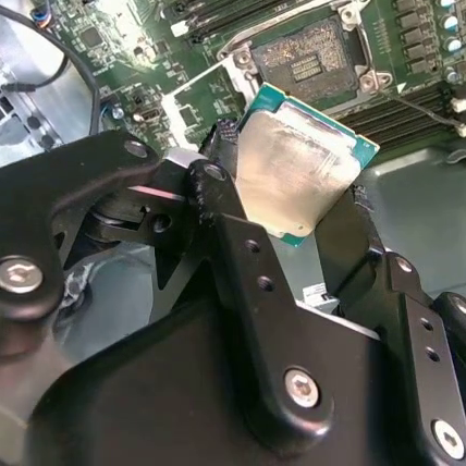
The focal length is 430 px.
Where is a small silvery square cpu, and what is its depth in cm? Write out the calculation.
Location: (303, 156)
Endpoints: (238, 139), (338, 197)
Apparent size = √((338 - 238)² + (197 - 139)²) = 116 px
Real size ≈ 4.0 cm
Depth = focal length × real size / apparent size = 430 × 4.0 / 116 = 14.8 cm
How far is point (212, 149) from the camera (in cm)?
13.4
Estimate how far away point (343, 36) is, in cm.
27.0
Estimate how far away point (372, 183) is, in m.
0.321
